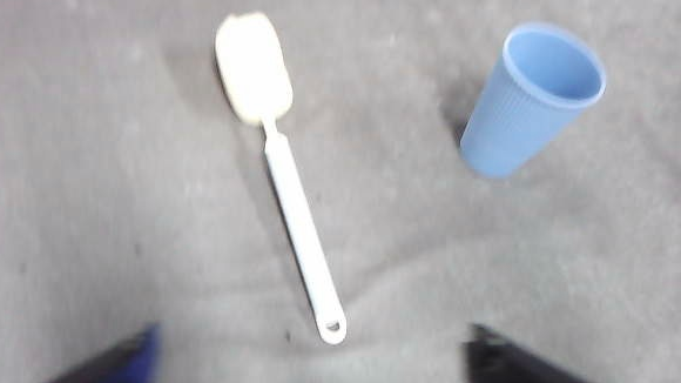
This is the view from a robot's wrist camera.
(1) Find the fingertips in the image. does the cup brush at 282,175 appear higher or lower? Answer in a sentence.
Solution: In the image, the cup brush at 282,175 appears higher than the fingertips.
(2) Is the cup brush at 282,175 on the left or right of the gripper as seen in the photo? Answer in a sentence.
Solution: Pretty sure it's left.
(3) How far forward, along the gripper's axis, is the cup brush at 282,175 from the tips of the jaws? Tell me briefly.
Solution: Looks like 28.9 cm.
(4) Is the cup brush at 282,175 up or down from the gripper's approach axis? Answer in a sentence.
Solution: It's down in the gripper's frame.
